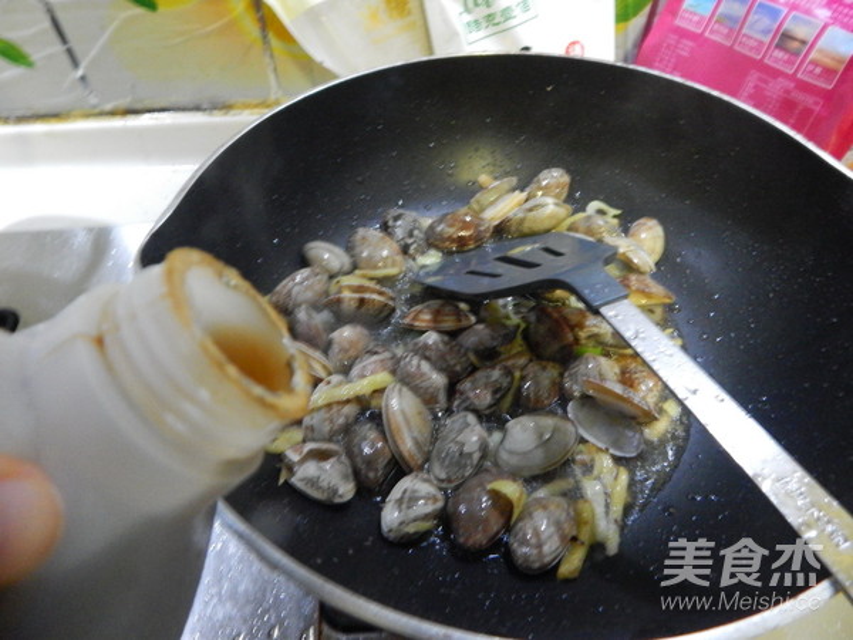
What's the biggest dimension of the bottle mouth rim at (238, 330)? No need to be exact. ~38 mm
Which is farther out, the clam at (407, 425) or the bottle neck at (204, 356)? The clam
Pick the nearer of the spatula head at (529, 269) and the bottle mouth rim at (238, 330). The bottle mouth rim
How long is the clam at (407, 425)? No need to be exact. ~32 mm
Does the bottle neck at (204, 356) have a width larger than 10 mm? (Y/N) Y
